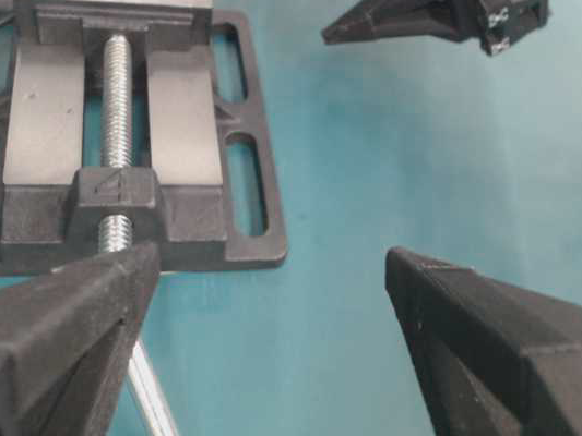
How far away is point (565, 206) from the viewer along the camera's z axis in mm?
420

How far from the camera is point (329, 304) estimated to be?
1.135ft

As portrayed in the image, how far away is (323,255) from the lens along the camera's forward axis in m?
0.363

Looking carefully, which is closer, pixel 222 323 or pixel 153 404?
pixel 153 404

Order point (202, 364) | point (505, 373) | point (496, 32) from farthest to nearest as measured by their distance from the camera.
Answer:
point (496, 32), point (202, 364), point (505, 373)

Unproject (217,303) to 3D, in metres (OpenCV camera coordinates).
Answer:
(-0.035, 0.041, 0.333)

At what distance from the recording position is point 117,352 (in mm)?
139

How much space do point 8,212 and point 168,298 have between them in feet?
0.270

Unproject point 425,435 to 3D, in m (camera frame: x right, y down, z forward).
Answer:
(0.060, 0.098, 0.316)

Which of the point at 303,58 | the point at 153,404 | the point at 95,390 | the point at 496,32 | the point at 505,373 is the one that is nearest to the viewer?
the point at 505,373

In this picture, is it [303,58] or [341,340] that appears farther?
[303,58]

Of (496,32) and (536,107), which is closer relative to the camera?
(496,32)

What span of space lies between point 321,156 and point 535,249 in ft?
0.424

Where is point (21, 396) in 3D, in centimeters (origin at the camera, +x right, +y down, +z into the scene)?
(-3.6, 2.4, 9.1)

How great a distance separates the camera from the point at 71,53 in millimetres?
370

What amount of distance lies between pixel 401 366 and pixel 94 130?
0.199 metres

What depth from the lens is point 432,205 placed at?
39.9 centimetres

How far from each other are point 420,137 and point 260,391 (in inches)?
7.68

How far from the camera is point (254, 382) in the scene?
0.314 metres

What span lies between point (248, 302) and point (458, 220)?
13.4cm

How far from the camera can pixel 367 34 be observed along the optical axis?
0.395m

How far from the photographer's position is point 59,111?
1.129 feet

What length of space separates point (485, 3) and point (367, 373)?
19.7cm
